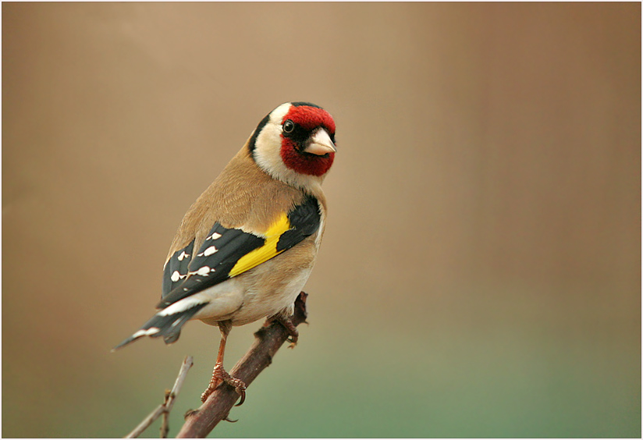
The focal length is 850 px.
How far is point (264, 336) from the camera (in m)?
0.299
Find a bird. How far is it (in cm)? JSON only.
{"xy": [250, 235], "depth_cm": 27.8}
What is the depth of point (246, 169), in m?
0.306
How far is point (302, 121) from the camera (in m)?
0.286
